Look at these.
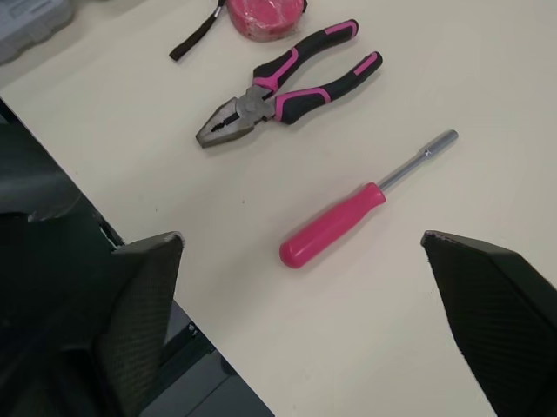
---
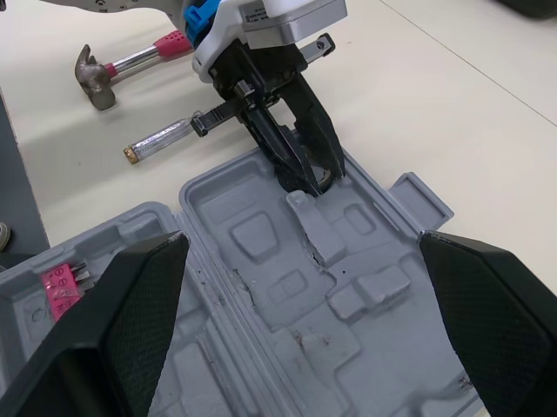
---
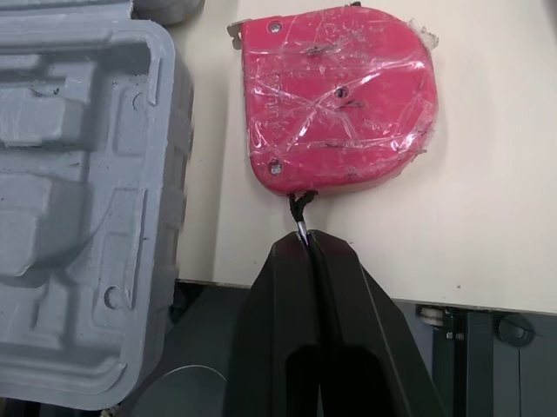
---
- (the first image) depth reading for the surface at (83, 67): 23.7cm.
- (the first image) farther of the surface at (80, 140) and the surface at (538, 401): The surface at (80, 140).
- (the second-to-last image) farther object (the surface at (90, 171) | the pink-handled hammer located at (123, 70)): The pink-handled hammer located at (123, 70).
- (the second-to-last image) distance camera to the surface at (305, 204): 22.8cm.
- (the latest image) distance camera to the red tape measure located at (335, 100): 10.1cm.
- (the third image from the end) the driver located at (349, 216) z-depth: 23.2cm.
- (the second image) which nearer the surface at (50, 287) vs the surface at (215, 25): The surface at (215, 25).
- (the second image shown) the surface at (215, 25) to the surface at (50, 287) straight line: 17.8cm.
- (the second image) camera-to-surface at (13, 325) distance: 19.8cm.
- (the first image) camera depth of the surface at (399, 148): 26.1cm.
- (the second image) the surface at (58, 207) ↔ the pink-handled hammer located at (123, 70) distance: 14.8cm.
